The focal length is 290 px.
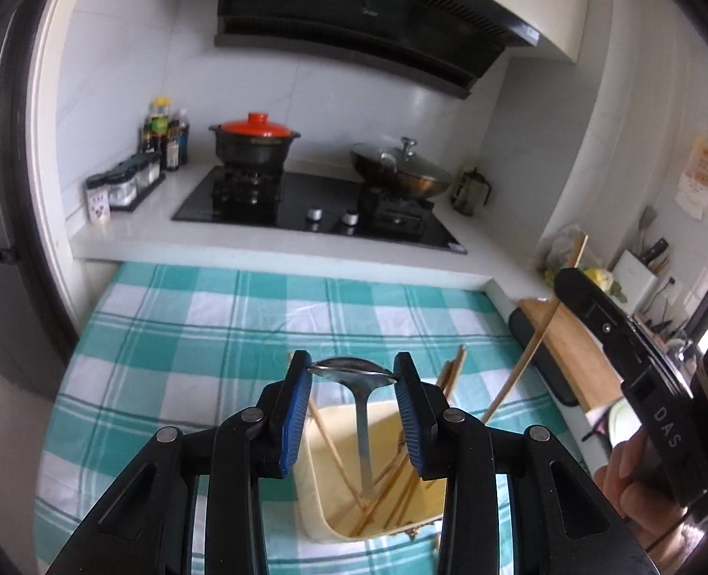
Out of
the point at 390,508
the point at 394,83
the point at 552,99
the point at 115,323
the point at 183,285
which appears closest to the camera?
the point at 390,508

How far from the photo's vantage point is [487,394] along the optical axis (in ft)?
1.505

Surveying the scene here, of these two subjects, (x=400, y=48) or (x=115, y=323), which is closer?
(x=115, y=323)

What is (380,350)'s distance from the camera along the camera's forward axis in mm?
485

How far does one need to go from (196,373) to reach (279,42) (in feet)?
2.973

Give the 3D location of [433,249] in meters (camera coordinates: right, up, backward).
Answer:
(0.205, 0.099, -0.726)

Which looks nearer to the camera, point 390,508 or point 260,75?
point 390,508

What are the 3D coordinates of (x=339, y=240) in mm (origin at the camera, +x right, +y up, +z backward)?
(-32, 104, -640)

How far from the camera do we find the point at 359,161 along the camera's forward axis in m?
0.731

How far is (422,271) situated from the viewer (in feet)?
2.093

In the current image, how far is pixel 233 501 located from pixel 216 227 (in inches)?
23.87

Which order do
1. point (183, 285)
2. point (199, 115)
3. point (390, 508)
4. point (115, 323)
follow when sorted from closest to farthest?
point (390, 508)
point (115, 323)
point (183, 285)
point (199, 115)

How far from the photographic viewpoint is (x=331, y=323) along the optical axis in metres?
0.509

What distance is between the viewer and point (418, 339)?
1.742ft

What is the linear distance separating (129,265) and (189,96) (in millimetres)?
672

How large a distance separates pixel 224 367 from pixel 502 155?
3.649 feet

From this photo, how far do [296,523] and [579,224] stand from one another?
1067 millimetres

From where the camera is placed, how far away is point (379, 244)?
26.49 inches

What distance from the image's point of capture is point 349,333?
502mm

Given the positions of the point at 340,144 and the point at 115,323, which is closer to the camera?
the point at 115,323

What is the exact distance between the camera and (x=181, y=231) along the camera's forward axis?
0.518 metres

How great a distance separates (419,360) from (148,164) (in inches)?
32.35

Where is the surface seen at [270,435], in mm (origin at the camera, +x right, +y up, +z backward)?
(-23, -41, -71)
